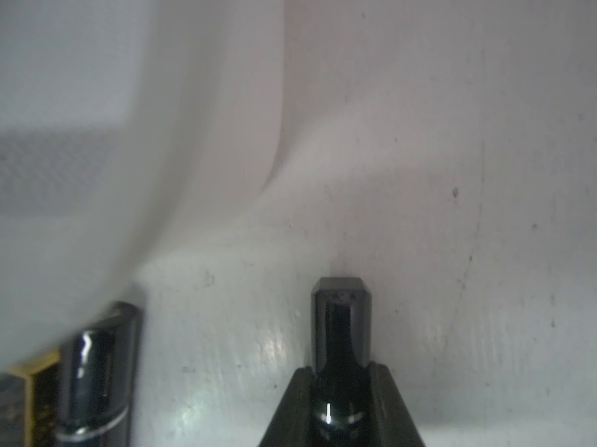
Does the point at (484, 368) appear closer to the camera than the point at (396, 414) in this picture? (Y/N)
N
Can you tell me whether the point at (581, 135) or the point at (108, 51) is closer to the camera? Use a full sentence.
When the point at (581, 135) and the point at (108, 51) are compared by distance to the camera, the closer is the point at (581, 135).
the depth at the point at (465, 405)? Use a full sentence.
The camera sees the point at (465, 405) at a depth of 85 mm.
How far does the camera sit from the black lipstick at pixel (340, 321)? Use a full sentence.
Relative to the camera, the black lipstick at pixel (340, 321) sits at a depth of 78 mm.
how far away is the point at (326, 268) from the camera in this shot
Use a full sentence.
The image puts the point at (326, 268) at a depth of 90 mm.
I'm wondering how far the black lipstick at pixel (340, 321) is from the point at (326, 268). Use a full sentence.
The black lipstick at pixel (340, 321) lies at a distance from the point at (326, 268) of about 19 mm.
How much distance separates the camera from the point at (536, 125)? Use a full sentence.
The image puts the point at (536, 125) at a depth of 75 mm.
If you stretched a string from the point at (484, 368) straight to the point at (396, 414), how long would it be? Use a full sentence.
Between the point at (484, 368) and the point at (396, 414), the distance is 47 mm.
